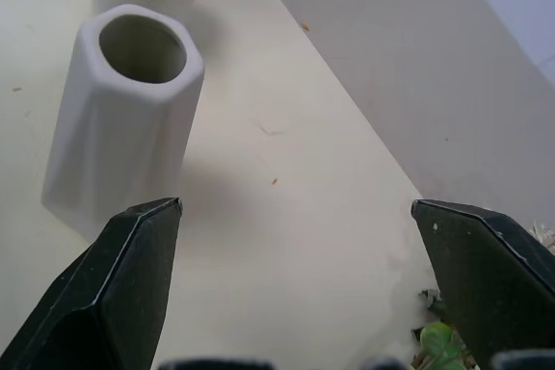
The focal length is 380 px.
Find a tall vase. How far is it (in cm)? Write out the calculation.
Position in the image: (105, 172)
Endpoints: (60, 110), (186, 140)
Size in pixels = sqrt((186 - 60)^2 + (140 - 110)^2) = 130 px
Real size: about 5.3 cm
Distance = focal length * real size / size in pixels = 380 * 5.3 / 130 = 15.5 cm
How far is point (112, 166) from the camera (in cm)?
16.7
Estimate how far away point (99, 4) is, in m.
0.279
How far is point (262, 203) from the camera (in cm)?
30.4
